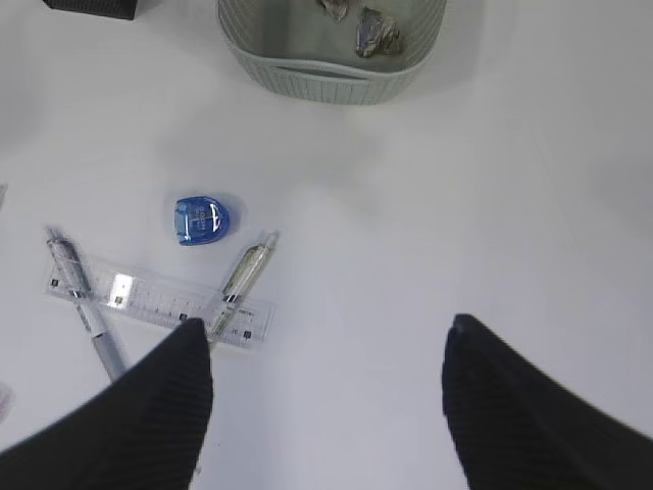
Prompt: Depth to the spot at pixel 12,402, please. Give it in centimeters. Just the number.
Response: 38.0

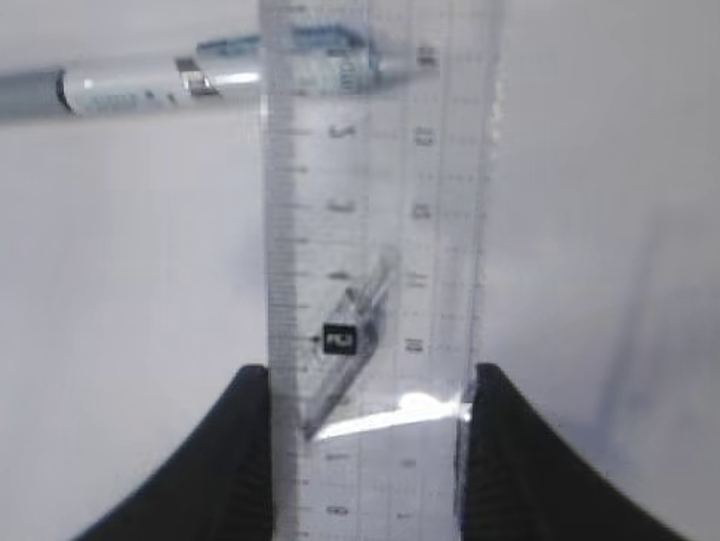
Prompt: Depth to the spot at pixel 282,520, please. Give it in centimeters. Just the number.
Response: 11.9

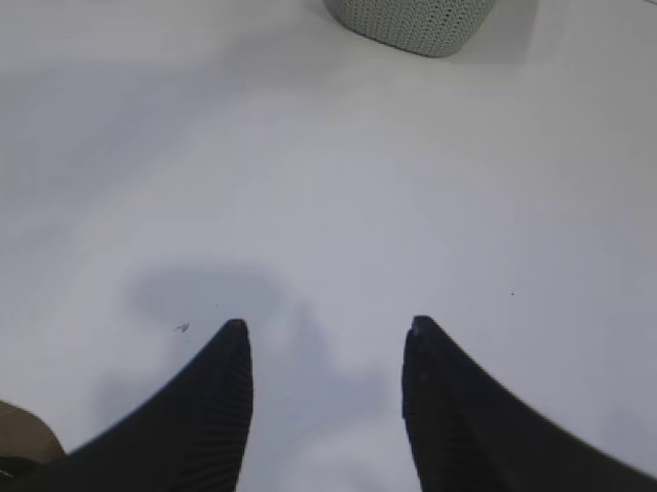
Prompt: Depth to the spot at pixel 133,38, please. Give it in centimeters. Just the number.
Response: 41.7

